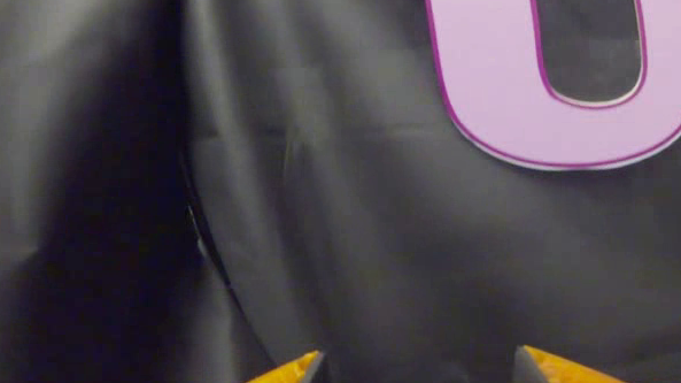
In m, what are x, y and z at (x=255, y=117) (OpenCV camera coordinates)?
(-0.089, -0.085, 0.372)

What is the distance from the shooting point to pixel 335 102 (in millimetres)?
386

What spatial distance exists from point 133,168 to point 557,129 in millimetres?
392

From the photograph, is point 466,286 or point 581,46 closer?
point 581,46

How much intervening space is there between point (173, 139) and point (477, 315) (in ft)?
1.29

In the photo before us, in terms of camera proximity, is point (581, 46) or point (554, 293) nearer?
point (581, 46)

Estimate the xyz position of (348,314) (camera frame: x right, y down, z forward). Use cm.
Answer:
(0.5, 16.6, 42.5)

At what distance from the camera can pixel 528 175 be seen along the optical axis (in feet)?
1.13

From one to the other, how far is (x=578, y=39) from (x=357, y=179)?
0.915ft

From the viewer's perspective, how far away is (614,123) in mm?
286

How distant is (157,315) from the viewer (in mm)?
312

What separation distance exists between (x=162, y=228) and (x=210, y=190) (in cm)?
6.9

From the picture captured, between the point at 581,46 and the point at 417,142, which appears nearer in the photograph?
the point at 581,46

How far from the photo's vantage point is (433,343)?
41.2cm

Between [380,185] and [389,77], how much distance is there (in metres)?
0.13

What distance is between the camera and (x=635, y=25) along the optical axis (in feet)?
0.78

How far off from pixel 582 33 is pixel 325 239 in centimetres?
36.4

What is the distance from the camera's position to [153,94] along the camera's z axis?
306 millimetres

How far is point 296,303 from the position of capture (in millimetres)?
403

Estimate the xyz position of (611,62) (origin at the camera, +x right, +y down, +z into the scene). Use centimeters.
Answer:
(24.6, -14.6, 26.7)

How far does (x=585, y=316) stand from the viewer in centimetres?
34.6
